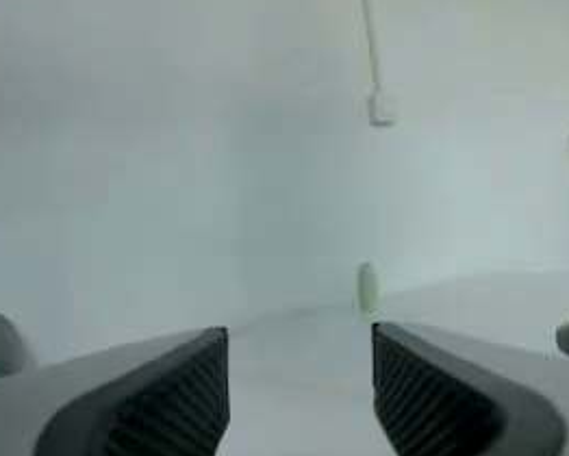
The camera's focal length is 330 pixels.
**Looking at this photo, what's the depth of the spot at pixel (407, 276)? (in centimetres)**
101.0 centimetres.

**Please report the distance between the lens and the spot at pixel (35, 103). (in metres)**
0.708 metres.

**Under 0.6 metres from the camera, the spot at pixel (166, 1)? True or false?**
False.

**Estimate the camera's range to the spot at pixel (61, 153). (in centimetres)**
74.1 centimetres.

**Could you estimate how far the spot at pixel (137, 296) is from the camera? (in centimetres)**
82.0 centimetres.

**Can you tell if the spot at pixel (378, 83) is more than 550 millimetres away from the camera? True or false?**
True.

